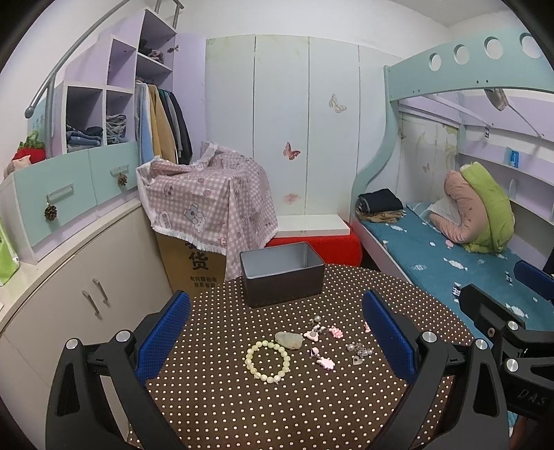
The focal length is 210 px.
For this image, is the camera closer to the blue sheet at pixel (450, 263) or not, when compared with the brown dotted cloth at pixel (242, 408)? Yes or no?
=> no
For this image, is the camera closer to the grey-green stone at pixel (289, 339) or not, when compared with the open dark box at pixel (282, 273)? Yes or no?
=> yes
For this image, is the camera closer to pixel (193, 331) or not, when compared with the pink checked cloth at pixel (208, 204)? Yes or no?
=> yes
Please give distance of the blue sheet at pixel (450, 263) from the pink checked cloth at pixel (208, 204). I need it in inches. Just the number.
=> 51.0
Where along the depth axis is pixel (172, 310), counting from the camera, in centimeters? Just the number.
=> 8.7
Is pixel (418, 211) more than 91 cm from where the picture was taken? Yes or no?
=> yes
